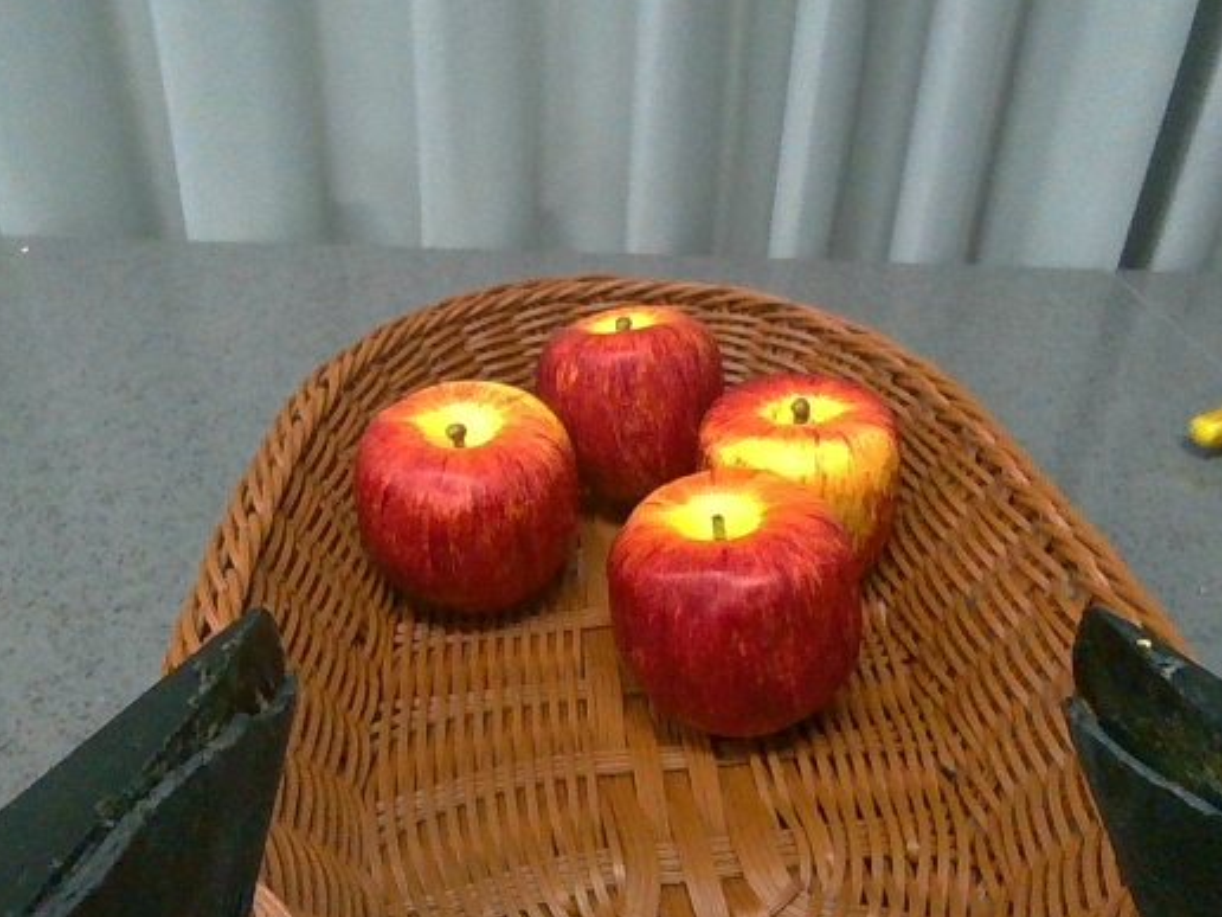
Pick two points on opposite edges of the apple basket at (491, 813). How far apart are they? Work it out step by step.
Physical size ≈ 23.8 cm
Edges: (176, 627), (1171, 627)
Size in pixels = 1171 - 176 = 995 px
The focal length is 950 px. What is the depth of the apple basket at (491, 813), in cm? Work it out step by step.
Depth = focal length · physical size / size in pixels = 950 · 23.8 / 995 = 22.7 cm
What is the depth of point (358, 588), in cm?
29.7
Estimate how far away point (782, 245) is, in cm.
65.4
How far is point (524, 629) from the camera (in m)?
0.305
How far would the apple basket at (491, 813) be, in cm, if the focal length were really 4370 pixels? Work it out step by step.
Depth = focal length · physical size / size in pixels = 4370 · 23.8 / 995 = 104.5 cm
